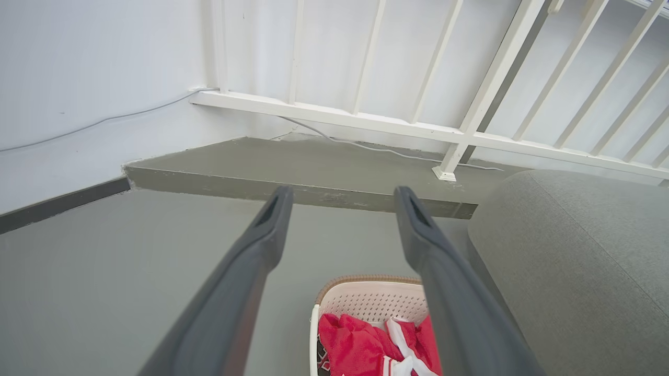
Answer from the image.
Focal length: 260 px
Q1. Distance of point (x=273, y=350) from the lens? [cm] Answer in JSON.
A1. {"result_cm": 46.8}

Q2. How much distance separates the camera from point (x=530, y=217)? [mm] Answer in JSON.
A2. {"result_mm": 502}

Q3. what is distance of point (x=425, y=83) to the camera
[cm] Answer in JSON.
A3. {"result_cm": 74.5}

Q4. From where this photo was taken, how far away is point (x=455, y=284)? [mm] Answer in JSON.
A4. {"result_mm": 63}

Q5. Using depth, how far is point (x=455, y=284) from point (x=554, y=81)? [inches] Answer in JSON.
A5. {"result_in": 39.6}

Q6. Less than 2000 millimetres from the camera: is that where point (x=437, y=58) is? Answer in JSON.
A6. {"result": true}

